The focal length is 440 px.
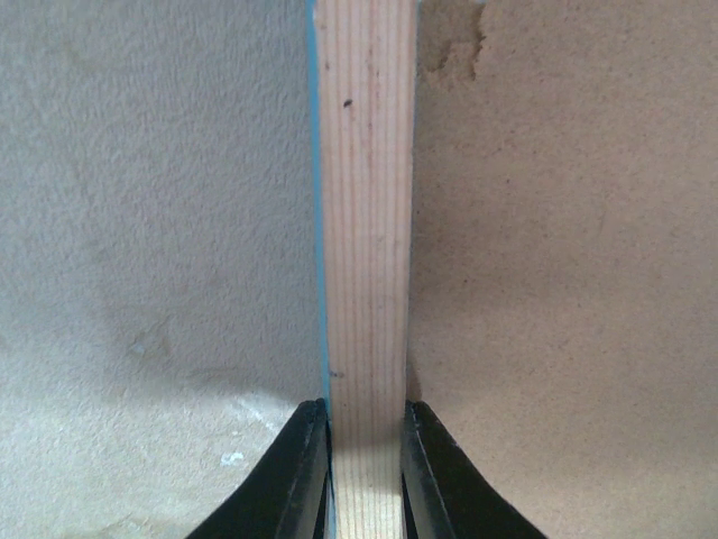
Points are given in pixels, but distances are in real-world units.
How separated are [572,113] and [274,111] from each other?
5.3cm

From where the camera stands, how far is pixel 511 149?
0.258 ft

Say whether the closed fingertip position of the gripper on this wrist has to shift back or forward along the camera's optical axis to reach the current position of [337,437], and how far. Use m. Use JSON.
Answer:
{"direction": "back", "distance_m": 0.017}

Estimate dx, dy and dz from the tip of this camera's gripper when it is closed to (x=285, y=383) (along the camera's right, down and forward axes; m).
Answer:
(-0.018, -0.008, 0.004)

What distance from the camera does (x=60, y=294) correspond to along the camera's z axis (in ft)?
0.277

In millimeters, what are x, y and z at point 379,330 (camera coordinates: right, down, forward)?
(3, 10, 73)

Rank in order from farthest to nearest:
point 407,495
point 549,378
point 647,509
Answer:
point 647,509 → point 549,378 → point 407,495

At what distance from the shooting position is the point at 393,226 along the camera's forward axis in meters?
0.067

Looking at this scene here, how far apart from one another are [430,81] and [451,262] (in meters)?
0.033

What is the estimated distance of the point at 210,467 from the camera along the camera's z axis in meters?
0.105

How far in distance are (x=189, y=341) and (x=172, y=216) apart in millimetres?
27

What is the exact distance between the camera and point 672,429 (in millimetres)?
111

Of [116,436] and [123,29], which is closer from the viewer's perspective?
[123,29]

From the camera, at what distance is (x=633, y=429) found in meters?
0.109

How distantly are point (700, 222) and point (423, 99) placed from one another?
0.211 feet

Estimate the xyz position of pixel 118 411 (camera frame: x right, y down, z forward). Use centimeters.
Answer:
(-5.3, 3.1, 9.6)

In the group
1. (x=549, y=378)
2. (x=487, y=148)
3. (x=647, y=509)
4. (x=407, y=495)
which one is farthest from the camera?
(x=647, y=509)

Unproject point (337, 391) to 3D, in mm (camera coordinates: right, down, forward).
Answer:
(-4, 21, 76)

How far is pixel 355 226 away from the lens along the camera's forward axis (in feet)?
0.220

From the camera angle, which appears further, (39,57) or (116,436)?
(116,436)

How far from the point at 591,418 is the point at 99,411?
0.373 ft

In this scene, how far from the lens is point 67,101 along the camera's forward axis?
7.3 cm

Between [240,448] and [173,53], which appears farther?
[240,448]

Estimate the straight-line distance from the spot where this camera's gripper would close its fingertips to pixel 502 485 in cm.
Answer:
4.2

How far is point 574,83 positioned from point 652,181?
2.6cm

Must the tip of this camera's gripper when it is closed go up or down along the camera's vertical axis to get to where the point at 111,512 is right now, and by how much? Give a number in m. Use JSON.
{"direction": "down", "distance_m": 0.025}

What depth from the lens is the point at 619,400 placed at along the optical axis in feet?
0.343
